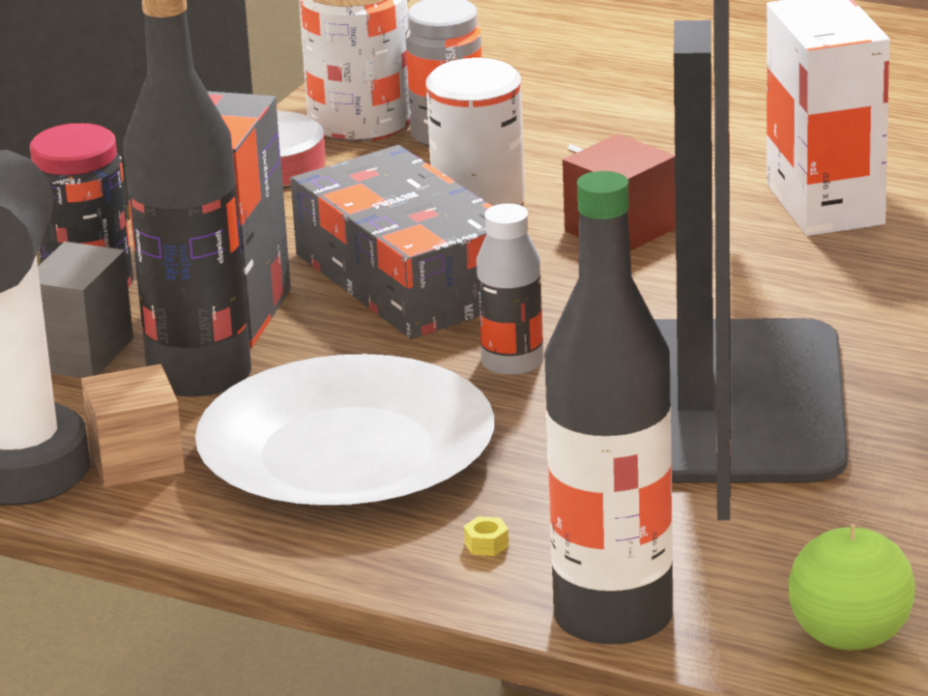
So how far away from us is the nut at <486, 536> in this picture? No need to be exact. Use a full sentence.
=> The nut at <486, 536> sits 206 cm from the camera.
The point at <609, 8> to the point at <204, 384>, how far? No need to be exact. Use a full sentence.
=> The vector from the point at <609, 8> to the point at <204, 384> has a length of 76 cm.
need distance the point at <444, 620> to the bottle at <185, 217>
No need to be exact. Use a full sentence.
=> A string stretched from the point at <444, 620> to the bottle at <185, 217> would measure 38 cm.
what depth is the plate at <344, 429> at
No need to be exact. Use a full sentence.
=> In this image, the depth of the plate at <344, 429> is roughly 221 cm.
How much distance separates the camera from the bottle at <185, 217>? No need to be exact. Use a full sentence.
=> The bottle at <185, 217> is at a depth of 220 cm.
Which object has the greater depth, the point at <609, 8> or the point at <371, 188>? Use a full sentence.
=> Given the point at <609, 8> and the point at <371, 188>, the farther one from the lens is the point at <609, 8>.
What's the camera depth reading for the point at <791, 8>? No need to be exact. Use a full sentence.
=> The scene depth at the point at <791, 8> is 244 cm.
Quick one: depth of the point at <204, 384>? No need to be exact. Use a full sentence.
=> Along the camera's viewing axis, the point at <204, 384> is 226 cm out.
